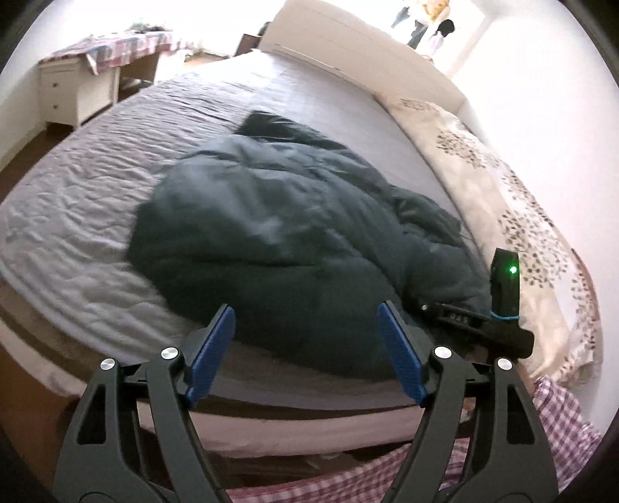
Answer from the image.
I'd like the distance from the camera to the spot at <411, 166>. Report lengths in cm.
Somewhere near 76.4 centimeters.

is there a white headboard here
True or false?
true

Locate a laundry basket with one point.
I'd need a view that shows the laundry basket, and this one doesn't.

